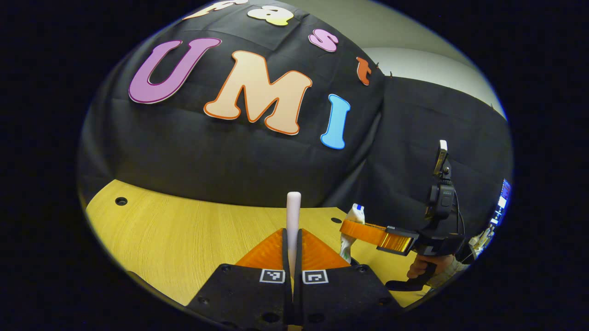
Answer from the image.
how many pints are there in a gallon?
8 pints
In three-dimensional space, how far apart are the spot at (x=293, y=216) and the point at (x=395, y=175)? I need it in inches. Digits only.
34.7
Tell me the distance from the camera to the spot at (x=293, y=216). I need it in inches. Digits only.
4.9
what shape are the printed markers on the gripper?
small squares
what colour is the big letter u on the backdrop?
the big letter u is purple.
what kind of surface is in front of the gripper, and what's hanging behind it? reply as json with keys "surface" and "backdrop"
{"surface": "light wood-look table", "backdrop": "black cloth"}
